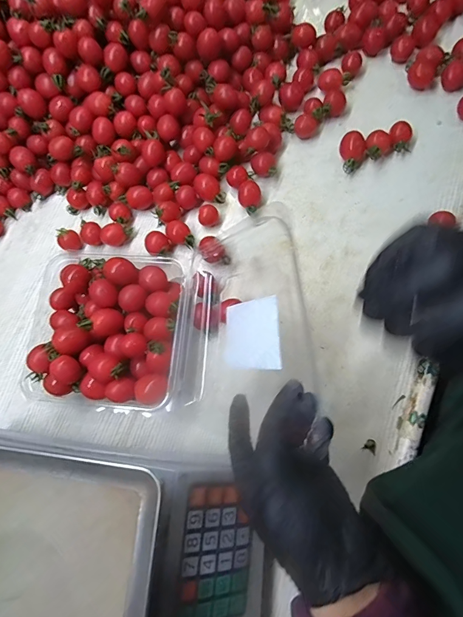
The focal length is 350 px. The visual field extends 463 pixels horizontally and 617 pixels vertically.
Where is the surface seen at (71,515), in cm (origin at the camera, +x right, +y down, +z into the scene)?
(-13.0, 16.8, 28.7)

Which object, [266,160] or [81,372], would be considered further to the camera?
[266,160]

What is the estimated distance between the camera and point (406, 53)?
45.1 cm

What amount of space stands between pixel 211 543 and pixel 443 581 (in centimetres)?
17.9

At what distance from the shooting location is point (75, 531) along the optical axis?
0.934ft

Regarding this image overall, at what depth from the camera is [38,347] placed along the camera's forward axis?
374 millimetres

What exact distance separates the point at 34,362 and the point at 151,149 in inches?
11.34

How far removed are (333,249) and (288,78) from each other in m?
0.255

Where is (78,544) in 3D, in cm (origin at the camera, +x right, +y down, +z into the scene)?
(-12.3, 18.9, 28.2)

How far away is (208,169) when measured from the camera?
1.480 ft

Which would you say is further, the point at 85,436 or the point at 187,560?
the point at 85,436

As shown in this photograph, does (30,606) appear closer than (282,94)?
Yes

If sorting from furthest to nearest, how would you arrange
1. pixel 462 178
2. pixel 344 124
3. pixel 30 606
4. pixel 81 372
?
pixel 344 124, pixel 462 178, pixel 81 372, pixel 30 606

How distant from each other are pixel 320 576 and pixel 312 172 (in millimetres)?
414

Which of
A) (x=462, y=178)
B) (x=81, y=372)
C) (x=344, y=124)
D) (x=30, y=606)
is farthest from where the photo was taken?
(x=344, y=124)

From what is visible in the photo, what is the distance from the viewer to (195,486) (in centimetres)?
30.7

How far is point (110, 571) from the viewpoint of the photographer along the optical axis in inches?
10.87

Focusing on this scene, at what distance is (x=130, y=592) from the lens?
0.265 m

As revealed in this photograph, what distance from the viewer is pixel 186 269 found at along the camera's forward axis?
38.4cm

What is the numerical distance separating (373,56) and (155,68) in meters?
0.294

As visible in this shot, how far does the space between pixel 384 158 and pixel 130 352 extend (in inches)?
14.99

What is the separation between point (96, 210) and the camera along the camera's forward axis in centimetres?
47.1

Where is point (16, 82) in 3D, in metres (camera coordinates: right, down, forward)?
(-0.280, -0.295, 0.460)
